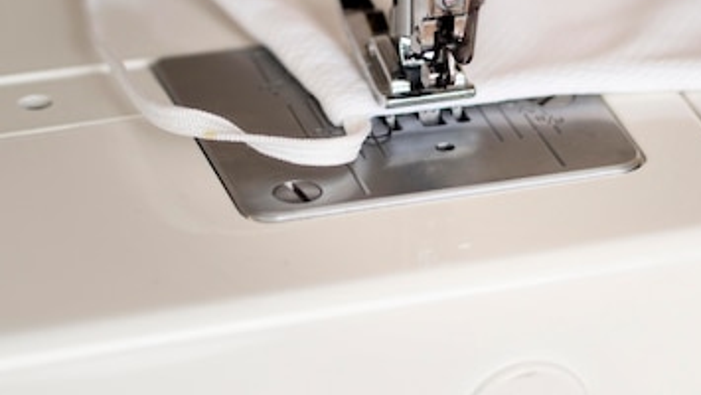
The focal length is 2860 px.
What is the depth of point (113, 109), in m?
0.542
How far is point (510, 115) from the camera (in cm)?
54.1
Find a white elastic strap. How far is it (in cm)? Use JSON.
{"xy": [190, 115], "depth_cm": 52.4}
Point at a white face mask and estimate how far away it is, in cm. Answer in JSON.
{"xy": [577, 12], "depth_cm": 57.7}
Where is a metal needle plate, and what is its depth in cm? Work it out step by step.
Location: (391, 143)
Opposite edges: (170, 95), (640, 158)
Span in the image = √((640 − 170)² + (158 − 95)²) = 474 px
True span ≈ 8.8 cm
Distance = focal length × true span ÷ span in the image = 2860 × 8.8 ÷ 474 = 53.1 cm
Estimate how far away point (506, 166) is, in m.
0.524
